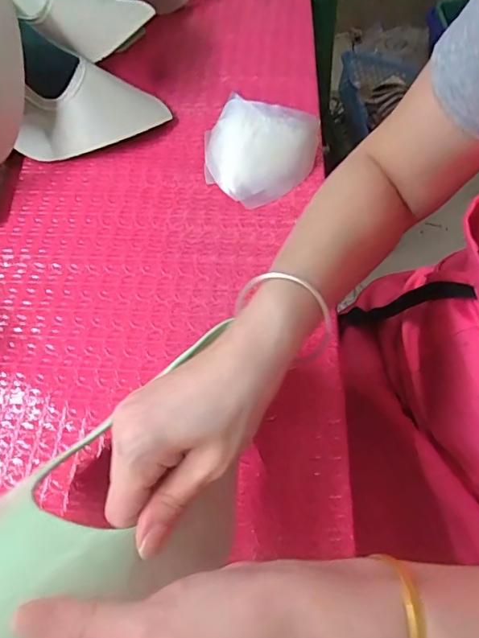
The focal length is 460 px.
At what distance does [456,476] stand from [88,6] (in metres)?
0.55

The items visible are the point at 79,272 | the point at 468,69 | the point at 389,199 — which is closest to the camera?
the point at 468,69

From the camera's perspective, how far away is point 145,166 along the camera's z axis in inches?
18.73

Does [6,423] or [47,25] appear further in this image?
[47,25]

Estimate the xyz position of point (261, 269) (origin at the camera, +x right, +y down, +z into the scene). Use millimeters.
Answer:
(19, -43, 408)

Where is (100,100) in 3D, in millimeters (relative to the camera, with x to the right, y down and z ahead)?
(-137, -216, 473)

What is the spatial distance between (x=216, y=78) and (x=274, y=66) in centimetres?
7.0

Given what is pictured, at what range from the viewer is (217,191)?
0.45 meters

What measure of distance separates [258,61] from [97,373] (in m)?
0.41

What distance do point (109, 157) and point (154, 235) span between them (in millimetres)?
117

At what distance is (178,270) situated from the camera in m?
0.41

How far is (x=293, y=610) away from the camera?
17.0 cm

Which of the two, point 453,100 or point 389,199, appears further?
point 389,199

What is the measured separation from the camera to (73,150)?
47.9 cm

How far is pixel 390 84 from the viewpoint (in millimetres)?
1240

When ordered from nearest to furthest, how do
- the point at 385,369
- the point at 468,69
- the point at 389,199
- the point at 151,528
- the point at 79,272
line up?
1. the point at 151,528
2. the point at 468,69
3. the point at 389,199
4. the point at 79,272
5. the point at 385,369

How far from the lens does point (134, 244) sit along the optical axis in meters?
0.43

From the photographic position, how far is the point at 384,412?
0.45m

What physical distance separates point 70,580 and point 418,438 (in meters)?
0.32

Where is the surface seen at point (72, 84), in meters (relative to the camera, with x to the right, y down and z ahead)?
(-0.161, -0.225, 0.461)

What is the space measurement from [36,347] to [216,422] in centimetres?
23.5

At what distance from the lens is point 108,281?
41.0cm

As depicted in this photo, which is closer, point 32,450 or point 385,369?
point 32,450
